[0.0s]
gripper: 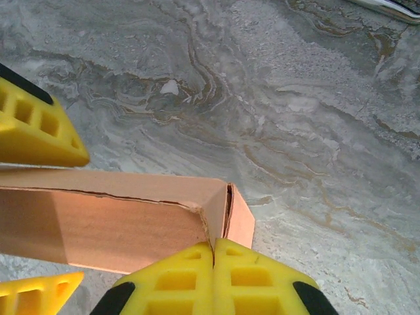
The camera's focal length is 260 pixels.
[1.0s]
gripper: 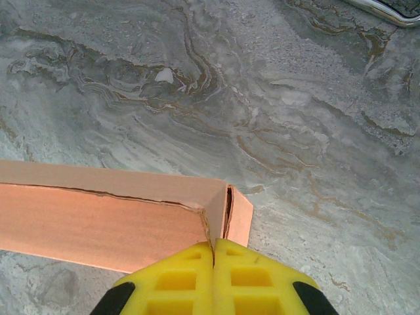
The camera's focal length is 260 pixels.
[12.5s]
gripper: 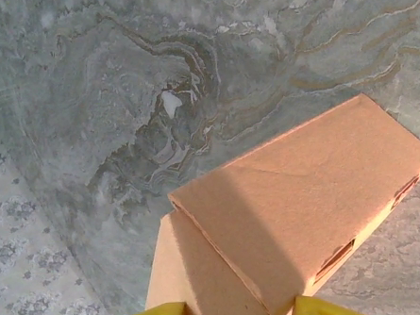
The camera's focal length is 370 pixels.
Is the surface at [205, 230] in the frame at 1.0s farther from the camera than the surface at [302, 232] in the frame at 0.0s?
No.
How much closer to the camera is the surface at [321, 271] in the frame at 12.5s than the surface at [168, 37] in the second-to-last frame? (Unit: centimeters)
18.8 cm.
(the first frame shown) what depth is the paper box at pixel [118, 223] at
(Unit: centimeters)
About 10.4 cm.
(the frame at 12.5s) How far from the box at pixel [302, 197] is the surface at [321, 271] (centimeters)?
About 2.2 cm.
